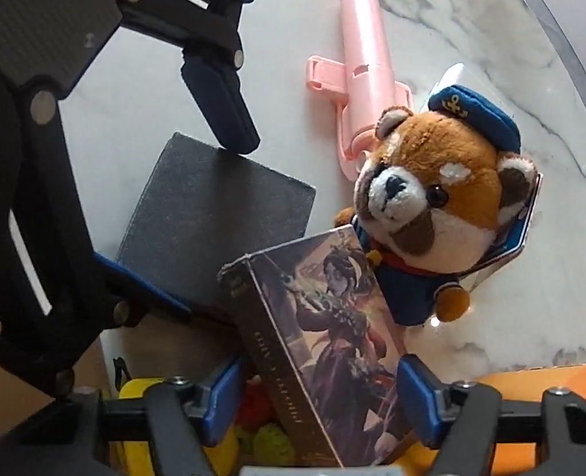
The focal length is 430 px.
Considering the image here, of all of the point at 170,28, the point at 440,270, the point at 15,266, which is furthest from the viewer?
the point at 440,270

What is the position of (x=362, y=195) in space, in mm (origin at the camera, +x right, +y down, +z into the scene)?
(28, -17, 172)

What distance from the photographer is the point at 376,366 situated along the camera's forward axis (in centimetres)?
15.1

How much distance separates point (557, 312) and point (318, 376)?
0.24 m

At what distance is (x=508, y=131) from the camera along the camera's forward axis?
147 millimetres

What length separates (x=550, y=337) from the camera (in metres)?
0.27

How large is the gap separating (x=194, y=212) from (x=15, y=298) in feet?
0.32

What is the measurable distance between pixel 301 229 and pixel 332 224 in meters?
0.05

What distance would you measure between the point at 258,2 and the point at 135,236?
0.641ft

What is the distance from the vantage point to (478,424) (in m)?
0.08

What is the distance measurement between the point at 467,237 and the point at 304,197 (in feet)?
0.24

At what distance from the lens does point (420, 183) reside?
0.15 meters

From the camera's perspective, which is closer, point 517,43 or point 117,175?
point 117,175

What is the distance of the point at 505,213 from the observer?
0.488 ft

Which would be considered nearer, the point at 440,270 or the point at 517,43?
the point at 440,270

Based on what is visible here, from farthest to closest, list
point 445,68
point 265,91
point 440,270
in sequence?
point 445,68 > point 265,91 > point 440,270

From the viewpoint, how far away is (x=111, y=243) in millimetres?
189

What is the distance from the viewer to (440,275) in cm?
16.9

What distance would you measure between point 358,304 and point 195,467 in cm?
10.7

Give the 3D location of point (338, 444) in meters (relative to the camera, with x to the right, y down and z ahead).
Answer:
(0.014, 0.068, 0.130)

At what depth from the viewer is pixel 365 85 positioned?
0.715ft

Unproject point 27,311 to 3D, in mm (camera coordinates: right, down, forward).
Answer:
(-59, 15, 82)

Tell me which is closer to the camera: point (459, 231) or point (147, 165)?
point (459, 231)
